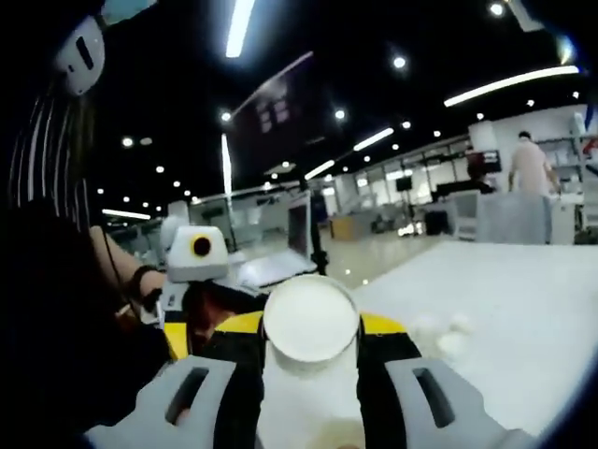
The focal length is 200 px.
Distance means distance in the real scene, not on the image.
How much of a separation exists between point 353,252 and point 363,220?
126.8 cm

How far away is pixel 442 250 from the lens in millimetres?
891

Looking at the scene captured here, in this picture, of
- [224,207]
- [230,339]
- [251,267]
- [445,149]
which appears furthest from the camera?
[224,207]

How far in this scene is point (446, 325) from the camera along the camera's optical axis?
0.941 feet

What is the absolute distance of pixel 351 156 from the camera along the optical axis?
18.602 feet

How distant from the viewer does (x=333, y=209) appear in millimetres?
5791

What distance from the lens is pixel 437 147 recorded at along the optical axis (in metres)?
4.40

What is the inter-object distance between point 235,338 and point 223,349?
0.01 meters

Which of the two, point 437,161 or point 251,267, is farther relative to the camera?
point 437,161

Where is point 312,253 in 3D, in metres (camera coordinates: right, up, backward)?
(0.015, -0.109, -0.810)

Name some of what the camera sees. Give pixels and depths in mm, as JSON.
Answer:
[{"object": "paper cup", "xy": [310, 320], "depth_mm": 99}]

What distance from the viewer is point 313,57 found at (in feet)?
1.57

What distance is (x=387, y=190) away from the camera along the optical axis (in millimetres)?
5371

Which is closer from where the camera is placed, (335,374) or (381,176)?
(335,374)

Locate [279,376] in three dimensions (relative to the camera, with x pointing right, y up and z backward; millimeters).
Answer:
(-63, -323, -337)

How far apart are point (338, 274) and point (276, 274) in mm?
2683

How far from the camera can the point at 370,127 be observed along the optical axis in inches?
159.48

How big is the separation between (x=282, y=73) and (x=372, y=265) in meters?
3.16
